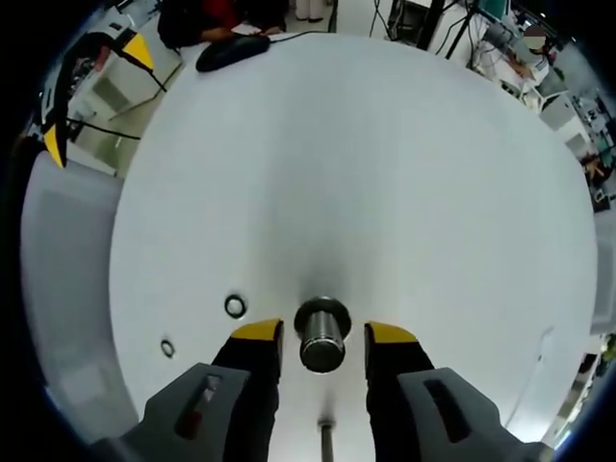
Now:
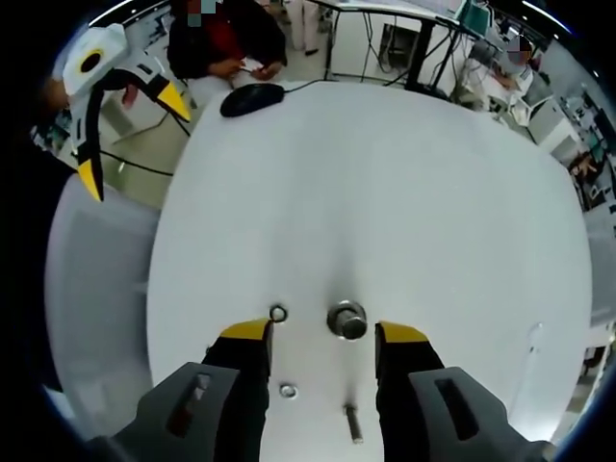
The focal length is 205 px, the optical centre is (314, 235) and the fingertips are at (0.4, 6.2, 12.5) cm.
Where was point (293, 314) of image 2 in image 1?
[255, 308]
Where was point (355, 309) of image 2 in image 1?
[335, 308]
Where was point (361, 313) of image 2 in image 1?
[343, 312]
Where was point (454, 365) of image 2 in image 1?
[444, 366]
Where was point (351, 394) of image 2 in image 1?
[329, 406]
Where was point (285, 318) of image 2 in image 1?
[245, 311]
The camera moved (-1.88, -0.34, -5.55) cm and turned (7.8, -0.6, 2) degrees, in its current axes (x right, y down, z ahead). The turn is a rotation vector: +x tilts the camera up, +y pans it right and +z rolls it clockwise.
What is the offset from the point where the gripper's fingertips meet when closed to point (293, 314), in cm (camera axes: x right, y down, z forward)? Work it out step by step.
In image 1: (255, 308)
Lens distortion: small
With the camera's turn undone = (255, 308) rotated by (-7.8, 0.6, -2) degrees = (257, 343)
Shift in x = 257 - 293 = -36 px
Pixels from centre = 257 - 314 = -57 px
Depth = (focal length * move right - pixels from centre * move ahead) / shift = (205 * (-1.88) - (-57) * (-5.55)) / (-36) = (-385.4 - 316.35) / (-36) = -701.75 / (-36) = 19.5 cm
Right of the camera ≈ -2.2 cm
Down from the camera ≈ 7.9 cm
From the fingertips = (right, down, depth) - fingertips = (-2.2, 7.9, 19.5) - (0.4, 6.2, 12.5) = (-2.6, 1.7, 7.0) cm
Between the fingers? no
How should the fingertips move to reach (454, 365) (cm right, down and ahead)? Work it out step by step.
In image 1: (444, 366)
Lens distortion: too large to triangulate
Depth ≈ 16.1 cm
Right of the camera ≈ 16.4 cm
Down from the camera ≈ 15.2 cm
From the fingertips = (right, down, depth) - fingertips = (16.4, 15.2, 16.1) - (0.4, 6.2, 12.5) = (16.0, 9.0, 3.6) cm
Between the fingers? no
